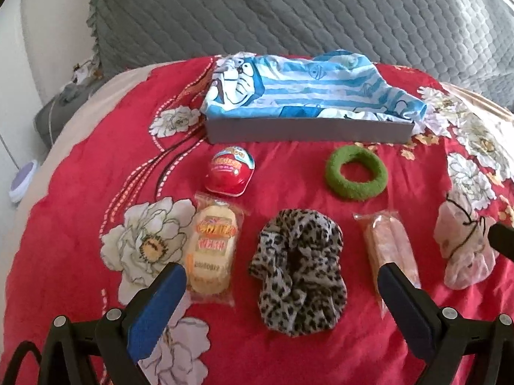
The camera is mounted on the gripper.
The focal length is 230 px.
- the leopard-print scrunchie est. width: 7.0 centimetres.
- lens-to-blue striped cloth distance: 41.8 centimetres.
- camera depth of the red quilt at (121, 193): 23.2 centimetres.
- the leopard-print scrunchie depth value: 15.7 centimetres.
